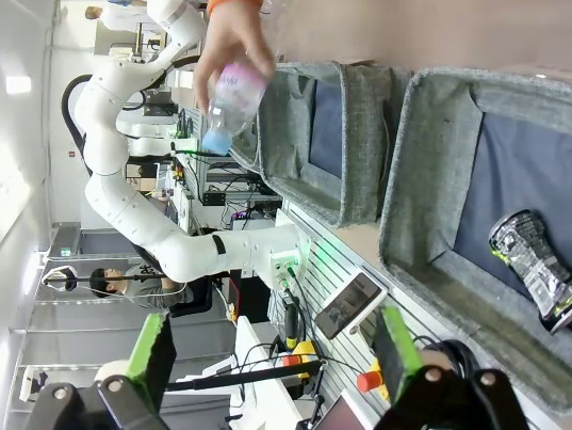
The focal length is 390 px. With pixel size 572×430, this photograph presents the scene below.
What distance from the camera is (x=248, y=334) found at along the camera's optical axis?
3.992ft

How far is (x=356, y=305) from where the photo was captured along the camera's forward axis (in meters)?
0.76

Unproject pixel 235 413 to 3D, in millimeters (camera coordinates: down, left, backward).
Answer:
(739, 179, -1291)

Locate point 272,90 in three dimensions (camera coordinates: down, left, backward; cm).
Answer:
(-23.1, 2.4, -68.7)

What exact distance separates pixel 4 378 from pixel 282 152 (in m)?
3.43

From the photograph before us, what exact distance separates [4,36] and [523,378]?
14.167ft

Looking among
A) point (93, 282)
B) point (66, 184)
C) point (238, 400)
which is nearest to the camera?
point (238, 400)

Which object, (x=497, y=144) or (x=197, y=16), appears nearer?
(x=497, y=144)

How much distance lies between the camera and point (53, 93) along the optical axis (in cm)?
449.4

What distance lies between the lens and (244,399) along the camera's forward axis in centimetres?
122.1

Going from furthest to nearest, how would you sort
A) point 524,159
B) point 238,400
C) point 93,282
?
point 93,282 > point 238,400 > point 524,159

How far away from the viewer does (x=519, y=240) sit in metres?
0.29

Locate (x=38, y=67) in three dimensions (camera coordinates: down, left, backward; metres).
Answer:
(-1.909, 3.190, -3.993)

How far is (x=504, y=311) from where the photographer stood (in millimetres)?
339

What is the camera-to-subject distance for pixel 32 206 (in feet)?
13.41

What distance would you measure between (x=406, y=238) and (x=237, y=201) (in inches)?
85.64

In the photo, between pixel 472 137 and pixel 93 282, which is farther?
pixel 93 282

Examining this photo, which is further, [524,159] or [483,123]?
[483,123]

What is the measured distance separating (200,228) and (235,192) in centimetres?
36.1

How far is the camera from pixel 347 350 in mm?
870

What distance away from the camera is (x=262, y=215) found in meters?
2.69

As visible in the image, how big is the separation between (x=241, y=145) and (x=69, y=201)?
17.043 ft

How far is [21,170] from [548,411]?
475.5cm
